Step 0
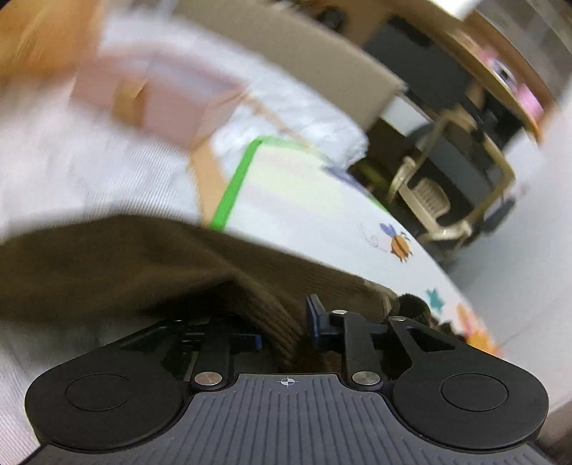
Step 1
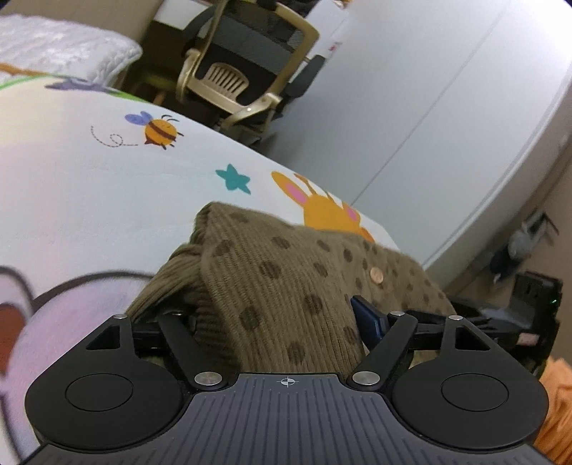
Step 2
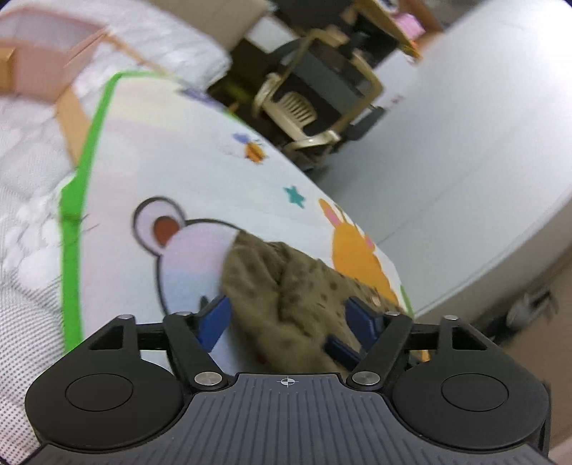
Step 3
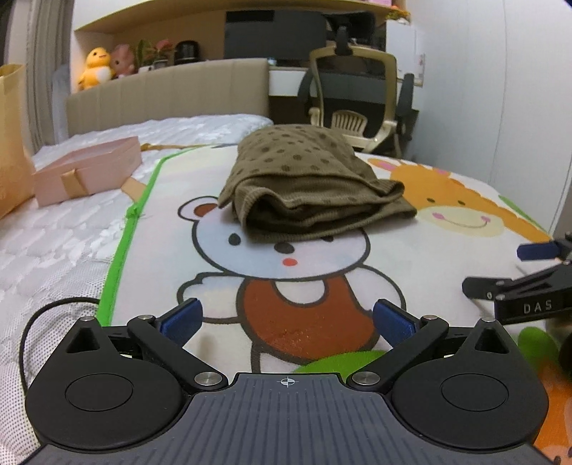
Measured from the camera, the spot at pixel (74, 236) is 26.5 cm away.
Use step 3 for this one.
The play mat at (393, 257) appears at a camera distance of 25.0 cm.
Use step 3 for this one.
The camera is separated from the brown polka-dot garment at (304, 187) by 27.9 cm.
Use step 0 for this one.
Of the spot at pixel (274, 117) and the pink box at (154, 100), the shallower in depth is the pink box at (154, 100).
